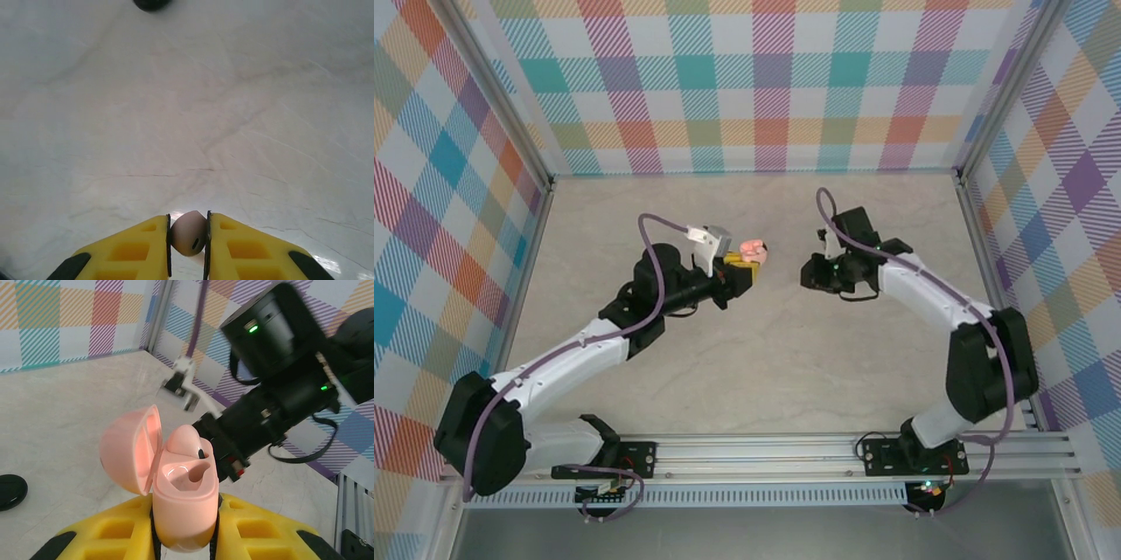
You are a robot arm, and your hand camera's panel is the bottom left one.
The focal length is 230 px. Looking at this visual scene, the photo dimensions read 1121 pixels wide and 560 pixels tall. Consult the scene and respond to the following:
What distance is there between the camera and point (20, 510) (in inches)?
11.65

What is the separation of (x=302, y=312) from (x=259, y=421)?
97 millimetres

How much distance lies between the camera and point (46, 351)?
0.55 meters

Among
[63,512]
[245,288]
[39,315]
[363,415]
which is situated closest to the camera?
[63,512]

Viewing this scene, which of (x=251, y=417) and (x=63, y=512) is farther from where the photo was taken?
(x=63, y=512)

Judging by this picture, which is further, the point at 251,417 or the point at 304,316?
the point at 251,417

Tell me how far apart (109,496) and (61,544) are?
1.040ft

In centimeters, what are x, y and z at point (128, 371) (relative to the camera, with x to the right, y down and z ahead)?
(-15.6, -14.1, 65.2)

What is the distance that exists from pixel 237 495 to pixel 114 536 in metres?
0.41

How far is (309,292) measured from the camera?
54.6cm

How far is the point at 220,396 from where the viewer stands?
78.0 centimetres

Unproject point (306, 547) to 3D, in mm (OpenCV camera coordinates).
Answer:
(32, 33, 59)

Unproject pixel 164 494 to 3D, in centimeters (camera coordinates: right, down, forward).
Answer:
(-0.6, 2.1, 6.7)

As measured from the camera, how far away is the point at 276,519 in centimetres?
7.1

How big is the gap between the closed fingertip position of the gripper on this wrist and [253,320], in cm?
16.1

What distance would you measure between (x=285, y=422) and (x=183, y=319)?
2.107 ft

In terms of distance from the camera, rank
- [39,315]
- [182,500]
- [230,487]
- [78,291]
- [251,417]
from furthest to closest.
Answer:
[78,291] → [39,315] → [230,487] → [251,417] → [182,500]

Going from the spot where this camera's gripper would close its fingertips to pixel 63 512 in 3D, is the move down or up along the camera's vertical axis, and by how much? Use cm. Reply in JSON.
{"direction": "down", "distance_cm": 9.0}

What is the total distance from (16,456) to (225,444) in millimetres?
329

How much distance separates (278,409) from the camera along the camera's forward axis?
21.5 cm

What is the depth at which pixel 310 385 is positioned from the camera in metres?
0.21

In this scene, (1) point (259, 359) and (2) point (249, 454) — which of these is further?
(2) point (249, 454)

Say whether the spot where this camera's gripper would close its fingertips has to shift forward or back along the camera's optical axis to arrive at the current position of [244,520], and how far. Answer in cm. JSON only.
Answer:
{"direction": "back", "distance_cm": 2.2}

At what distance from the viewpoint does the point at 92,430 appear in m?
0.44

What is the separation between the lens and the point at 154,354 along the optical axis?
86.3cm

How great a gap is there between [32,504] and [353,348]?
402mm

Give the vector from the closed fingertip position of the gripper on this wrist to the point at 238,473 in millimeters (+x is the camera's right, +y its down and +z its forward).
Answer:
(49, 14, 119)
